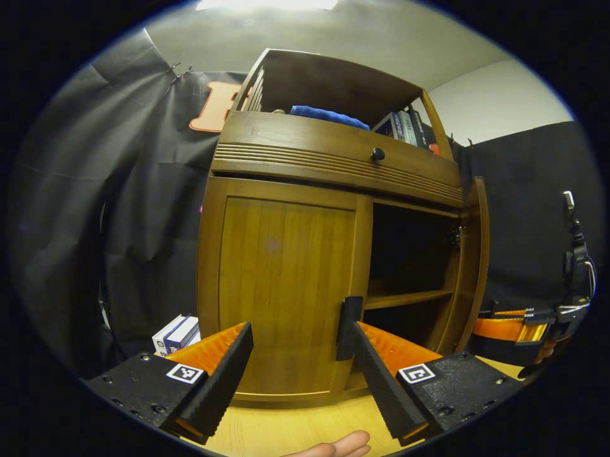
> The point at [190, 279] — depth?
About 645 mm.
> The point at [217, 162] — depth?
About 269 mm.
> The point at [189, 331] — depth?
About 284 mm.
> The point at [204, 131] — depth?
About 694 mm.
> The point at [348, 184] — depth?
About 312 mm.
